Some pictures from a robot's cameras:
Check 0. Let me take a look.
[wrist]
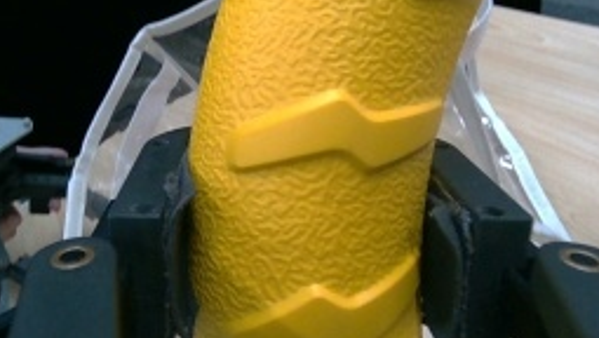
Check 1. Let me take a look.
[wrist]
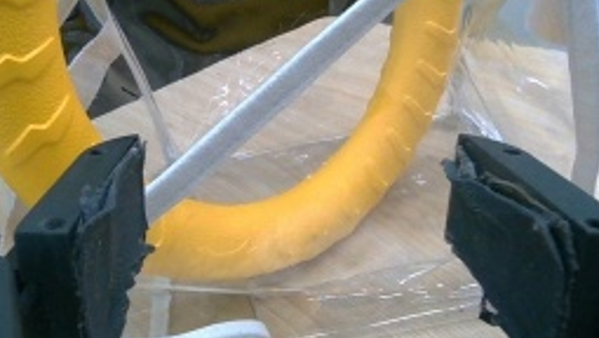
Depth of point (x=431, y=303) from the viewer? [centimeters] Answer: 27.0 centimeters.
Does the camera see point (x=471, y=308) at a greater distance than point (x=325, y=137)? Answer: No.
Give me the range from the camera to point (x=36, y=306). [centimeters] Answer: 6.8 centimeters.
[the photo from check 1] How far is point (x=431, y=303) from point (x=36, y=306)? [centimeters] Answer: 23.2 centimeters.
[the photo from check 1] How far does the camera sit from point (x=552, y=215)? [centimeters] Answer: 7.8 centimeters.
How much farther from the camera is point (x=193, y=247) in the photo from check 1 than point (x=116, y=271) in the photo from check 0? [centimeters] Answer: 14.8 centimeters.
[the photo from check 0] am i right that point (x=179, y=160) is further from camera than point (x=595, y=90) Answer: No.
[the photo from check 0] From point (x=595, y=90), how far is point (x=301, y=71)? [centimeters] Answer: 44.8 centimeters.
